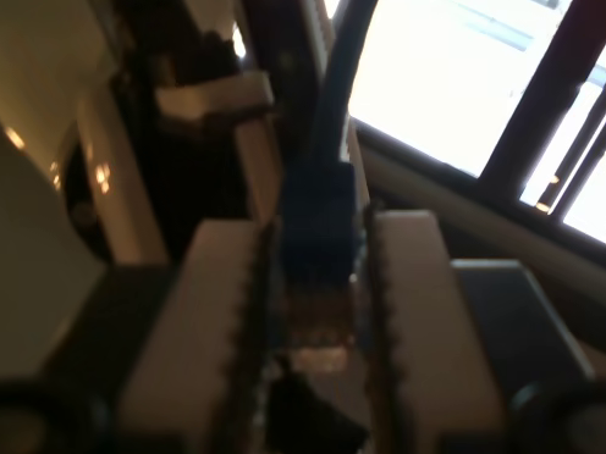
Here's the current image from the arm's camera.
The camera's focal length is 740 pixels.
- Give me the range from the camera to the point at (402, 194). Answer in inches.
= 76.6
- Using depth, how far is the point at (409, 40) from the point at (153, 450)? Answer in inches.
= 83.1
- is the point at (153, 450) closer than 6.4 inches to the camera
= Yes.
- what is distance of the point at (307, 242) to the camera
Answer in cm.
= 11.0
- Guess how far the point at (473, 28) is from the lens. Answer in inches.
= 82.6
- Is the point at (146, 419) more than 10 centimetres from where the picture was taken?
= No.
